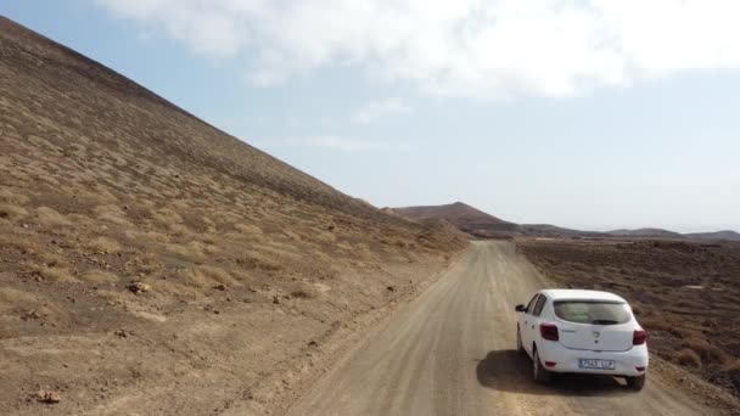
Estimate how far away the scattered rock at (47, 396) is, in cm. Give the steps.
Opposite edges: (36, 393), (61, 399)
True size: about 37.7 cm
Apparent size = sqrt((61 - 36)^2 + (399 - 393)^2) = 26 px
Focal length: about 600 px
Distance from the camera = focal length * true size / apparent size = 600 * 37.7 / 26 = 870.0 cm
